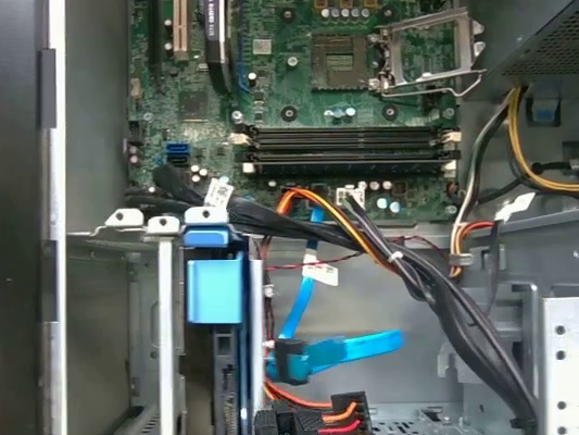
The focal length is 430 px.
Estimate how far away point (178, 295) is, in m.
0.187
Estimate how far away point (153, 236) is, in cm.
18.4
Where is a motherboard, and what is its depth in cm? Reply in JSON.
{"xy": [252, 96], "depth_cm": 32.1}
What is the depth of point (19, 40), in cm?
16.3
